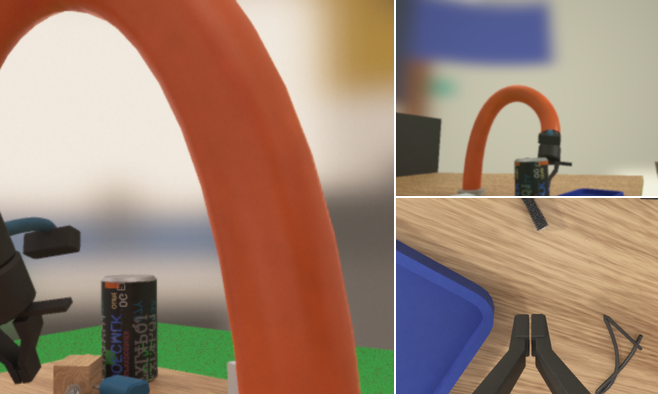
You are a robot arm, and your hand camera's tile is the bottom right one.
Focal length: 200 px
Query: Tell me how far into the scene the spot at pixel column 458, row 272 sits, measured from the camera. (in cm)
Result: 15 cm
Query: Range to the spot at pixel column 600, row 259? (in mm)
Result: 160 mm
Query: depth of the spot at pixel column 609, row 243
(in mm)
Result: 156 mm
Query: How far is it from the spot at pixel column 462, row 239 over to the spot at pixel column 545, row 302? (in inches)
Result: 3 in
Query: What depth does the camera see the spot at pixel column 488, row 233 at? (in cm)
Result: 14 cm
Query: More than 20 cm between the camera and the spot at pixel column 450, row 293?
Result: No
